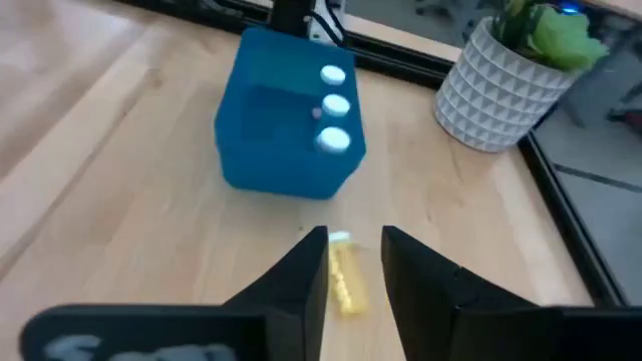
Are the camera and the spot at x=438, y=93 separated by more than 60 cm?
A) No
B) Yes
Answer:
A)
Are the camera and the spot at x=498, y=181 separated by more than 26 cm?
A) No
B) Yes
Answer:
B)
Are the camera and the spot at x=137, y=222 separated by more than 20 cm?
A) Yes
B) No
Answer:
A)
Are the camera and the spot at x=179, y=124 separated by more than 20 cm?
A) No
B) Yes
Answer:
B)
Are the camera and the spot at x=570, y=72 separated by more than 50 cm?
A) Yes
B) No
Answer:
B)
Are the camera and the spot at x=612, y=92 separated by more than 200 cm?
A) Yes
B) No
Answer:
A)
